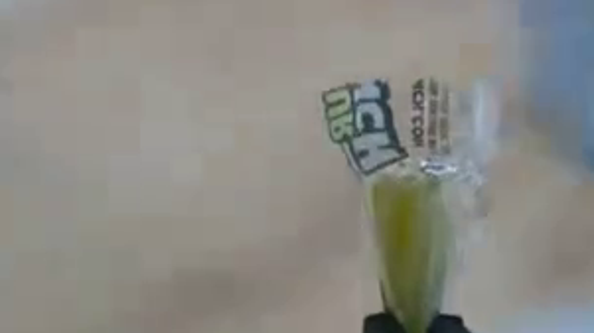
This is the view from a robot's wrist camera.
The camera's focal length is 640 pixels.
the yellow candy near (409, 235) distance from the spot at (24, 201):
16.3 centimetres
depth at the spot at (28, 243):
22.1 centimetres
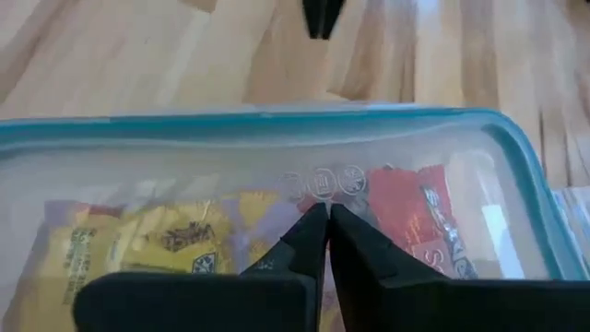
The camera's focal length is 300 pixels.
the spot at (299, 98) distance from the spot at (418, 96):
9.8 centimetres
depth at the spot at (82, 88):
14.9 centimetres
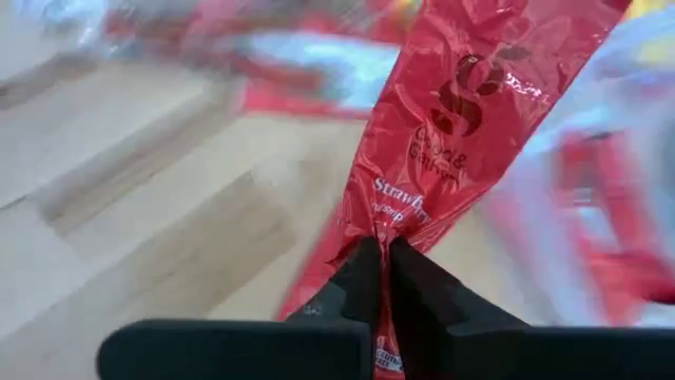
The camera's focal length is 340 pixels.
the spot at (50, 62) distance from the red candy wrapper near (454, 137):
18.2 centimetres
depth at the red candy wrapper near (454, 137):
10.9 centimetres
